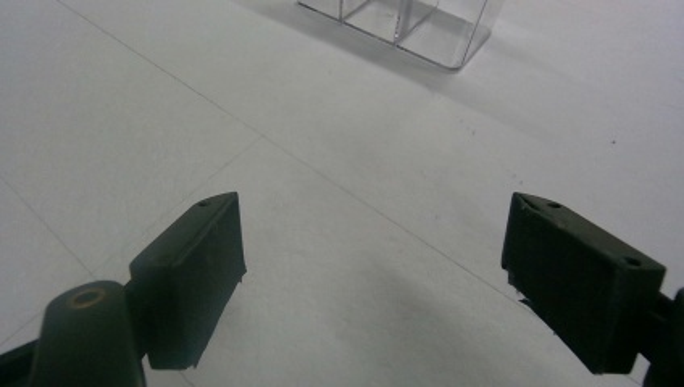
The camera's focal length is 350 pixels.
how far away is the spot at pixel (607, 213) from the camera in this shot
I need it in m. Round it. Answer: I'd estimate 0.16 metres.
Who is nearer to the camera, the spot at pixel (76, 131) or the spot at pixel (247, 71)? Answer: The spot at pixel (76, 131) is nearer.
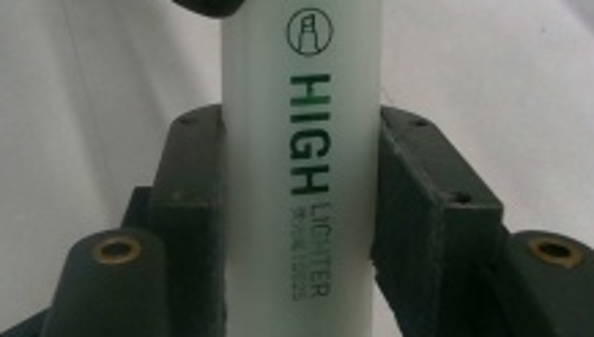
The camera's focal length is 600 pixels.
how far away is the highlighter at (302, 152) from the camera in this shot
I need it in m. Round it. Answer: I'd estimate 0.08 metres.
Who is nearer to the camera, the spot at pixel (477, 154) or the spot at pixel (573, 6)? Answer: The spot at pixel (477, 154) is nearer.
